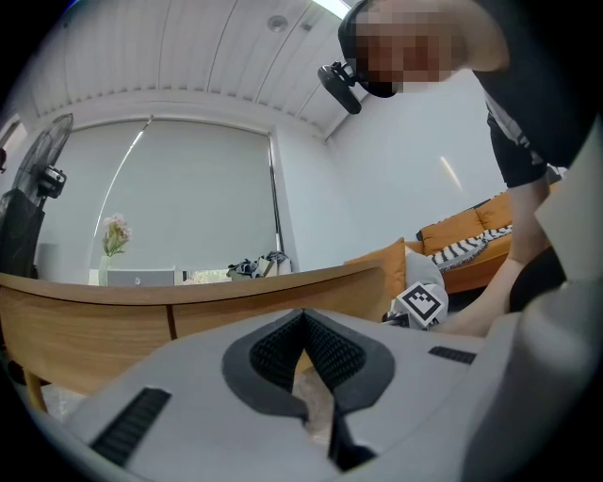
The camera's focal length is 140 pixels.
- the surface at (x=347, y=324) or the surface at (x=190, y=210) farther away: surface at (x=190, y=210)
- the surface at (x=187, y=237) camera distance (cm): 100.3
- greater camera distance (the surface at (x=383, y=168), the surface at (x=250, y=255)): surface at (x=383, y=168)
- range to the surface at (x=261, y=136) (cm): 180.1
